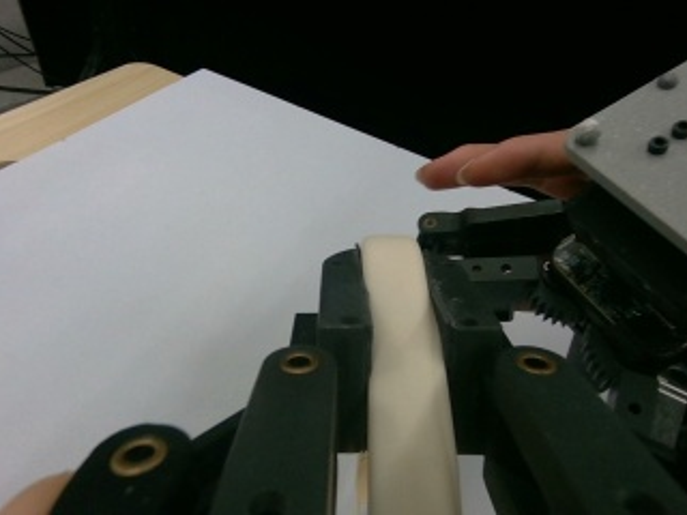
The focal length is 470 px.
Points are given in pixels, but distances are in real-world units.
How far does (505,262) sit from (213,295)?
0.702 feet

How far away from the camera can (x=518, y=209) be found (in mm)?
175

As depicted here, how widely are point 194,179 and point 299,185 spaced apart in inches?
3.58

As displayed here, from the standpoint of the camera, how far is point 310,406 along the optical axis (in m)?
0.063

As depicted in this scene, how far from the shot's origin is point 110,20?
1.210 metres

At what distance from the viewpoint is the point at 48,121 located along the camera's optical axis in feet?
1.501

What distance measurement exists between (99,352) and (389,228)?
0.773 ft

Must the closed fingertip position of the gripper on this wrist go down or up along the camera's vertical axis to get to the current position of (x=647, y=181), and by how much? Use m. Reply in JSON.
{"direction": "up", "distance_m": 0.027}

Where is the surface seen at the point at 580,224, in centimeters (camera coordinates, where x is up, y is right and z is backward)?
(1.0, 7.2, -14.0)

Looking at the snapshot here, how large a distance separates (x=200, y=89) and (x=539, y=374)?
516 mm

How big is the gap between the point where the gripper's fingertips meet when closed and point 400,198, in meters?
0.327

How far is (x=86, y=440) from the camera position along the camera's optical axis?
242mm

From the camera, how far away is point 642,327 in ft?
0.460

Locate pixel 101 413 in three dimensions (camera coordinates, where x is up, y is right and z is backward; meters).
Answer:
(-0.085, -0.131, -0.253)

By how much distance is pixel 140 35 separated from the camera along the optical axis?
1.278m

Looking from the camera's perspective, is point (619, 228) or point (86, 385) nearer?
point (619, 228)

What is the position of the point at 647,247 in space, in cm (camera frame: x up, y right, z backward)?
(0.3, 8.6, -12.9)

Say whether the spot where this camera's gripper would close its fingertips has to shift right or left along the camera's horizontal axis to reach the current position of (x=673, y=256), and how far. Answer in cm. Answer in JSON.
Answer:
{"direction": "right", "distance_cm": 7.9}

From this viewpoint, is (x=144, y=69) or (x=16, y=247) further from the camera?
(x=144, y=69)

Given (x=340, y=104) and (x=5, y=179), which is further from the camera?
(x=340, y=104)

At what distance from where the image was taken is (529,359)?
0.073 metres

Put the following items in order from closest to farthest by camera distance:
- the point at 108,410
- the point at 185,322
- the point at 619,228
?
the point at 619,228
the point at 108,410
the point at 185,322

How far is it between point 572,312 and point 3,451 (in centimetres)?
27.0

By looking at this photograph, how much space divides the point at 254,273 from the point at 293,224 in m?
0.063

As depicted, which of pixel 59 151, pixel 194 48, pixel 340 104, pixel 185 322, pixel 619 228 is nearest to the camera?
pixel 619 228

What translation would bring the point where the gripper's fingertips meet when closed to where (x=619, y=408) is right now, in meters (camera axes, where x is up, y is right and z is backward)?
(-0.037, 0.071, -0.022)

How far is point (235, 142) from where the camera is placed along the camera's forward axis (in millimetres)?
450
